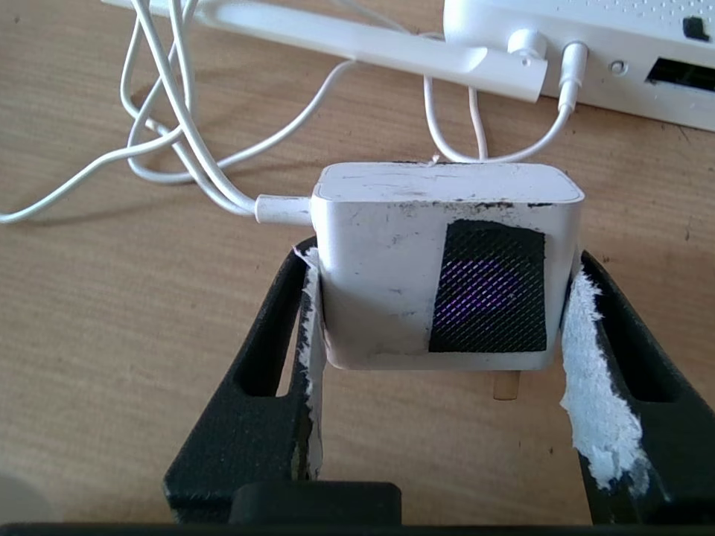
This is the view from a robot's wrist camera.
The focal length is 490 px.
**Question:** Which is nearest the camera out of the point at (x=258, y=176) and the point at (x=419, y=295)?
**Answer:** Looks like the point at (x=419, y=295).

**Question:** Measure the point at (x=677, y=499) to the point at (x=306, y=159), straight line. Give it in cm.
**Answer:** It comes to 15.7 cm.

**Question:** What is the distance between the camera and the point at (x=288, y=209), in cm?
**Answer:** Estimated at 13.9 cm.

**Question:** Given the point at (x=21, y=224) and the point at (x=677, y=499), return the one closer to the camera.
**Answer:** the point at (x=677, y=499)

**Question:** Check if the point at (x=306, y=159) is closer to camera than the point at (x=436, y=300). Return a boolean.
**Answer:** false

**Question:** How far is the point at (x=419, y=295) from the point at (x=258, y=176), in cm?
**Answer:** About 10.1 cm.

